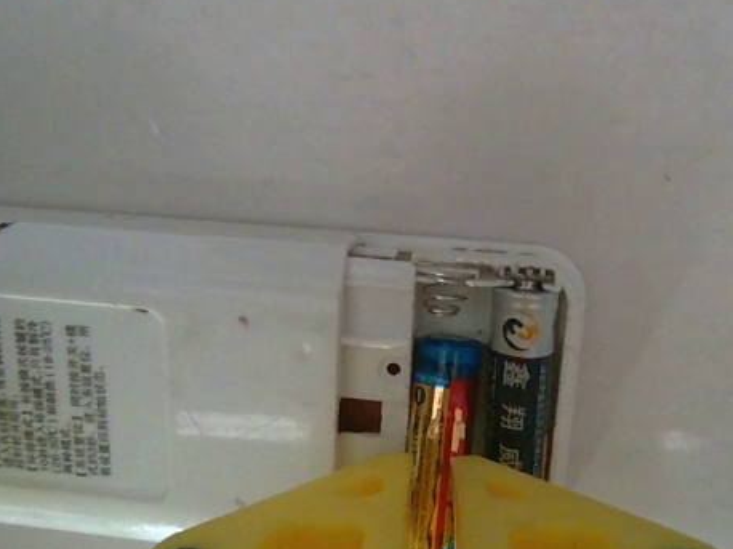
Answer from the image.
Which border of the image, left or right, is farther from the remote at pixel [111, 357]?
=> Right.
If a laser pointer held at the gold battery at pixel [444, 405] put its dot on the remote at pixel [111, 357], in which direction across the image was it shining, left or right?
=> Left.
In pixel coordinates with the origin at the top-left and y increasing downward, which has the smaller y value: the gold battery at pixel [444, 405] or the spring at pixel [442, 296]?
=> The spring.
